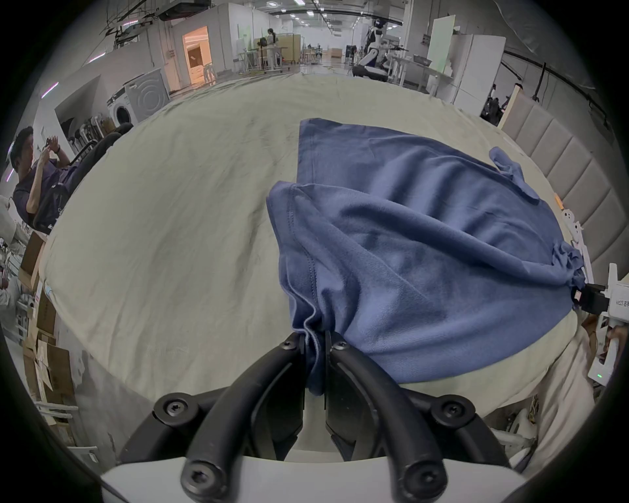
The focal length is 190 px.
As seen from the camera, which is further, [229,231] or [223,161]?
[223,161]

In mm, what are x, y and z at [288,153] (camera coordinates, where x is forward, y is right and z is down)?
(229, -36, -134)

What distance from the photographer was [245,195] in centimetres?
19.0

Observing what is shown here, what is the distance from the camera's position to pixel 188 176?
0.210 meters

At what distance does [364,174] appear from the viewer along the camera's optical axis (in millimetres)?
197

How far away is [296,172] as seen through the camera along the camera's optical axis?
206mm

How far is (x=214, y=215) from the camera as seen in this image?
0.175 metres

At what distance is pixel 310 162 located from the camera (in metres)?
0.207

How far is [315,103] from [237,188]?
33.5 cm

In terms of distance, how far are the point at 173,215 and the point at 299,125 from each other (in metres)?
0.247

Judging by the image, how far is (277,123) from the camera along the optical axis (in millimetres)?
283

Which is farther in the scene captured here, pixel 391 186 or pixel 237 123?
pixel 237 123

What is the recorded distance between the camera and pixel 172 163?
232mm

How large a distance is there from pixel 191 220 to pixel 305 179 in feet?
0.439

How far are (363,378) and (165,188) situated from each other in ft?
1.000

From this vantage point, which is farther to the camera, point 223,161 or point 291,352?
point 223,161

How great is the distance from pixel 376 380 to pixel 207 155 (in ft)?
1.081

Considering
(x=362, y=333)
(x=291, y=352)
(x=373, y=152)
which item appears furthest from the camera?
(x=373, y=152)

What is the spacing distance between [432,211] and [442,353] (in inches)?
5.63

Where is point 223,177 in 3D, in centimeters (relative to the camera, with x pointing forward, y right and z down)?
(20.5, -11.5, -9.3)

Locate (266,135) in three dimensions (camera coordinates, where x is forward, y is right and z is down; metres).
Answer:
(0.258, -0.078, -0.189)

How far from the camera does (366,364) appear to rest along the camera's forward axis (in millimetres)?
71

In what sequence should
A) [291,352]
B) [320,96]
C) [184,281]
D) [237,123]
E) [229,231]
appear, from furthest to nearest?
1. [320,96]
2. [237,123]
3. [229,231]
4. [184,281]
5. [291,352]
